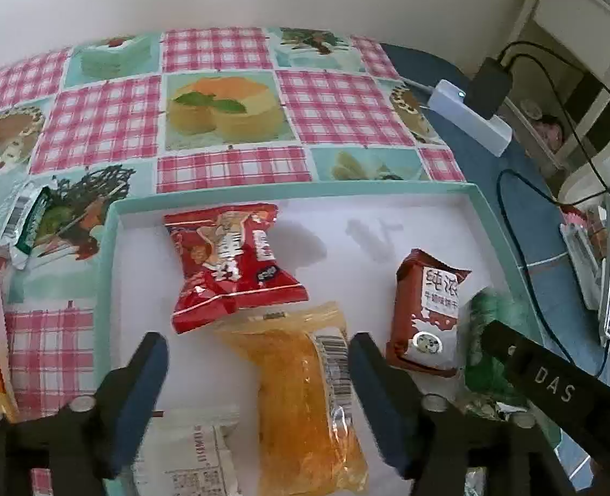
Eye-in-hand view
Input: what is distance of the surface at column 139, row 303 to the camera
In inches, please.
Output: 7.2
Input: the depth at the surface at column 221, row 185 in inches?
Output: 9.6
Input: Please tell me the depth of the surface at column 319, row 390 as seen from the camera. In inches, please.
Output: 5.5
